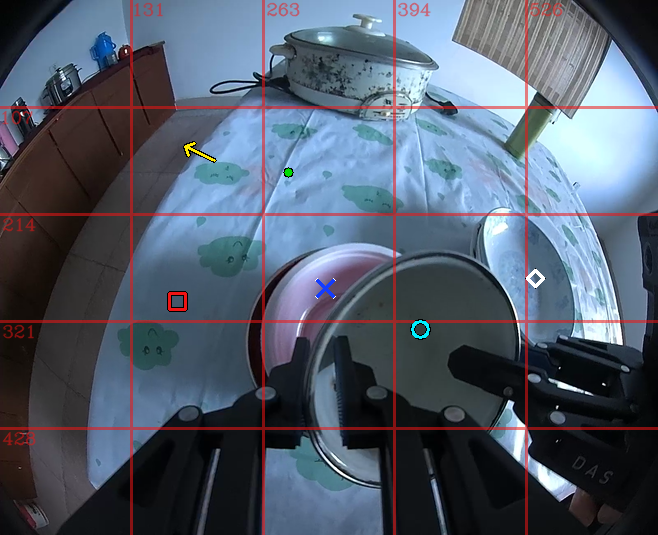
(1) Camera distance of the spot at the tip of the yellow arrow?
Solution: That's 1445 mm.
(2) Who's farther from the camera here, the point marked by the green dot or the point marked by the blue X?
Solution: The point marked by the green dot, I'd say.
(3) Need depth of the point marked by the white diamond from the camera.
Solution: 230 mm from the camera.
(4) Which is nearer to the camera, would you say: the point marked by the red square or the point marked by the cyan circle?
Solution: Looks like the point marked by the cyan circle.
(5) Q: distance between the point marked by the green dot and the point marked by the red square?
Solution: Looks like 190 mm.
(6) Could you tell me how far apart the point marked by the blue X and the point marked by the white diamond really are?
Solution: It's about 278 mm.
